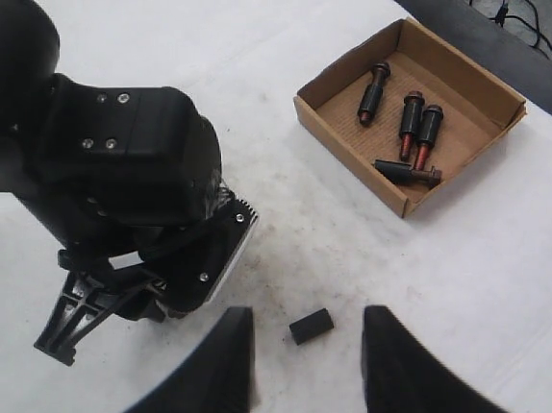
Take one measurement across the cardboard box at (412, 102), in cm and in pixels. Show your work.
True size ~ 15.7 cm
Endpoints: (345, 165), (463, 55)
Size in pixels = sqrt((463 - 345)**2 + (165 - 55)**2) = 161 px
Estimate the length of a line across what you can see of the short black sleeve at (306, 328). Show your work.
True size ~ 3.5 cm
Endpoints: (292, 336), (331, 317)
Size in pixels = sqrt((331 - 292)**2 + (336 - 317)**2) = 43 px
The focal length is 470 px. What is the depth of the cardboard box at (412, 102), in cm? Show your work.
Depth = focal length * true size / size in pixels = 470 * 15.7 / 161 = 45.8 cm
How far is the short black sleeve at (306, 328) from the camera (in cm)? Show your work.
Depth = focal length * true size / size in pixels = 470 * 3.5 / 43 = 38.3 cm
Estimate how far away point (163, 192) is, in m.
0.220
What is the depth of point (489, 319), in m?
0.392
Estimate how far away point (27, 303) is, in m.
0.418
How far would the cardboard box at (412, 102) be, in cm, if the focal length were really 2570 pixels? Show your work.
Depth = focal length * true size / size in pixels = 2570 * 15.7 / 161 = 250.6 cm
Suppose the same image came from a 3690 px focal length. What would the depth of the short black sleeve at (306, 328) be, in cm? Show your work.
Depth = focal length * true size / size in pixels = 3690 * 3.5 / 43 = 300.3 cm
